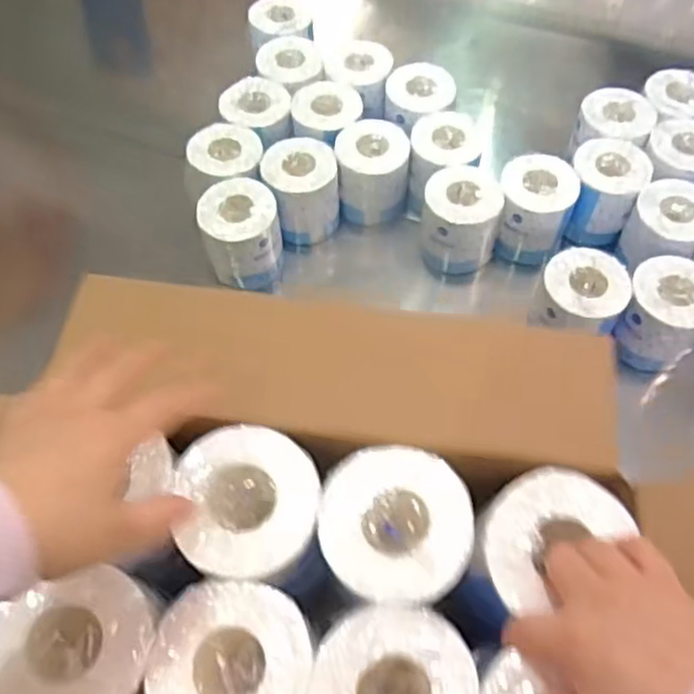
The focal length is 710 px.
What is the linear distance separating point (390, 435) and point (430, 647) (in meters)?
0.137

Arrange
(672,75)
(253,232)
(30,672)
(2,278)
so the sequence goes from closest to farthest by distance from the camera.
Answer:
(30,672) → (253,232) → (672,75) → (2,278)

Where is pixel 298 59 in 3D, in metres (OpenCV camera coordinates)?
(-0.071, -0.420, 1.030)

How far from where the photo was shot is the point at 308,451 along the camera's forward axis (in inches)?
18.41

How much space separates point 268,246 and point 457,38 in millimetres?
894

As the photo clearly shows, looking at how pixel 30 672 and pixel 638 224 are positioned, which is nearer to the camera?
pixel 30 672

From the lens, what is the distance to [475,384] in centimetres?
50.9

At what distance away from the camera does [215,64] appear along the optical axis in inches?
50.61

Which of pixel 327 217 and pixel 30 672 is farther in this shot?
pixel 327 217

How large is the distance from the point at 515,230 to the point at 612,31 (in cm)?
74.5

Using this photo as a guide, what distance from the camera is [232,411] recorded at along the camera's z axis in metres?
0.422

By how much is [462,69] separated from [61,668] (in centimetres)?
146.4

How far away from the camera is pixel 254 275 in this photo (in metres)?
0.928

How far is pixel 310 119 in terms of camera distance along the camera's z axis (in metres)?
0.966

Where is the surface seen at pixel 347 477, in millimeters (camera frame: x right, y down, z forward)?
(0, 86, 465)

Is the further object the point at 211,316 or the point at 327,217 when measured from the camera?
the point at 327,217

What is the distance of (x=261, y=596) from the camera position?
0.438 meters

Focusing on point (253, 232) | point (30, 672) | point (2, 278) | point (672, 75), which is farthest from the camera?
point (2, 278)

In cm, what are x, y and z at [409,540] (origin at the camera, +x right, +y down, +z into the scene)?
(3.9, 12.2, 44.4)

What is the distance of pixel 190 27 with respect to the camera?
4.823ft

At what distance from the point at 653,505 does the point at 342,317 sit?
0.665 metres

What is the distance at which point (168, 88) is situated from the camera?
1.217m

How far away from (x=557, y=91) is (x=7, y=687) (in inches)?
57.51
